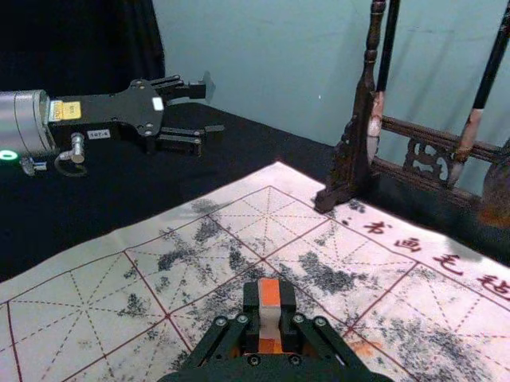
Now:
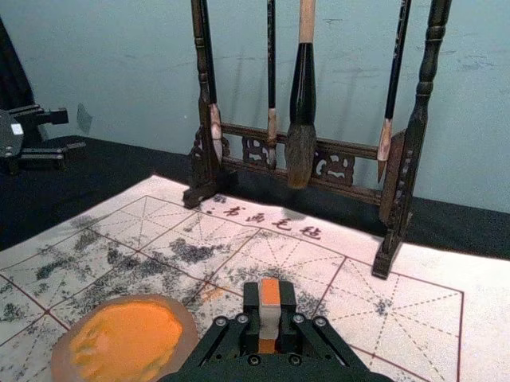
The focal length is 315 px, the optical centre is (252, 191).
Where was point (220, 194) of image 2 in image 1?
[357, 200]
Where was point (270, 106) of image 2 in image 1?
[477, 105]
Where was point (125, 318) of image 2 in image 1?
hidden
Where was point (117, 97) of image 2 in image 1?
[246, 68]
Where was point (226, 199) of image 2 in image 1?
[365, 208]
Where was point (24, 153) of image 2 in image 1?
[162, 132]
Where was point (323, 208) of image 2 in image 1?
[507, 248]
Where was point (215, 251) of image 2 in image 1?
[356, 281]
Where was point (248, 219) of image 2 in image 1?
[397, 243]
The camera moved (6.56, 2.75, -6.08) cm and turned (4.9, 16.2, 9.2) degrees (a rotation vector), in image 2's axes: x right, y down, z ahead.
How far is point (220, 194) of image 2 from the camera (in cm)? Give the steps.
Match in image 1: (357, 200)
Lens distortion: small
Corrected for the turn = (357, 200) rotated by (-4.9, -16.2, -9.2) degrees = (267, 217)
Shift in x = 267 − 220 = 47 px
Pixels from centre = 267 − 252 = 15 px
Depth = (focal length × move right − pixels from centre × move ahead) / shift = (315 × 6.56 − 15 × (-6.08)) / 47 = (2066.4 − (-91.2)) / 47 = 2157.6 / 47 = 45.9 cm
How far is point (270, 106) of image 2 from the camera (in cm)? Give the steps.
Match in image 1: (477, 105)
Lens distortion: small
Corrected for the turn = (477, 105) rotated by (-4.9, -16.2, -9.2) degrees = (348, 120)
Shift in x = 348 − 270 = 78 px
Pixels from centre = 348 − 252 = 96 px
Depth = (focal length × move right − pixels from centre × move ahead) / shift = (315 × 6.56 − 96 × (-6.08)) / 78 = (2066.4 − (-583.68)) / 78 = 2650.08 / 78 = 34.0 cm
